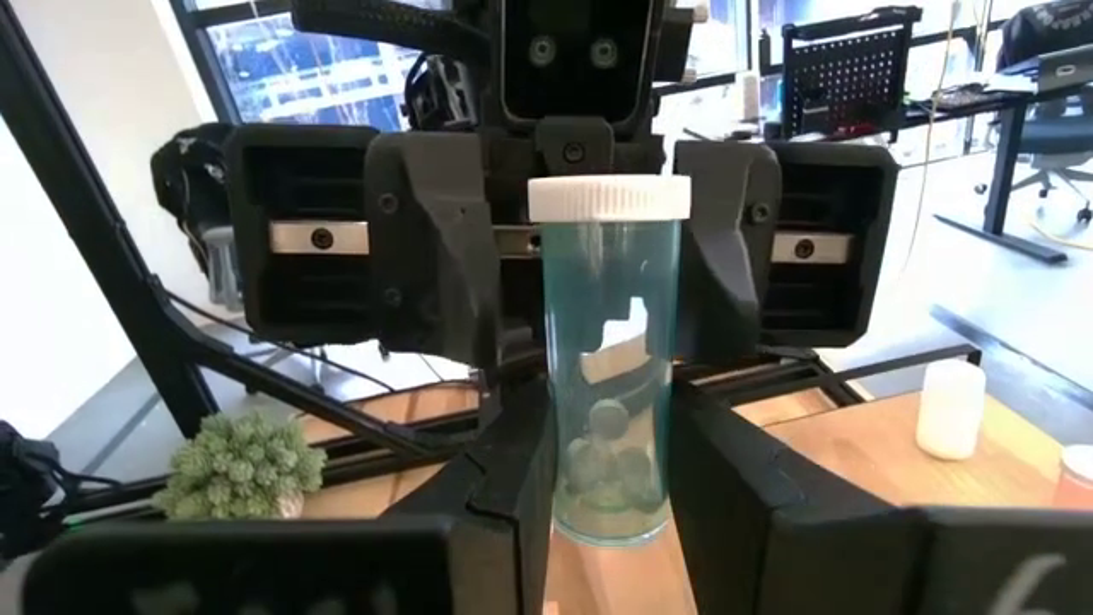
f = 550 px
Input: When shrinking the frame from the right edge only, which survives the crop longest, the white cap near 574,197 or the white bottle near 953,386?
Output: the white cap
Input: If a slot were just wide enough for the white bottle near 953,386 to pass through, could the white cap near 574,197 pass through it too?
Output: yes
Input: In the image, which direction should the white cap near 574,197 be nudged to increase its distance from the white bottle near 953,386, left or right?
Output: left
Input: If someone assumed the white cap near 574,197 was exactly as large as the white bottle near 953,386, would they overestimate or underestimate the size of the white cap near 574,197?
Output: overestimate
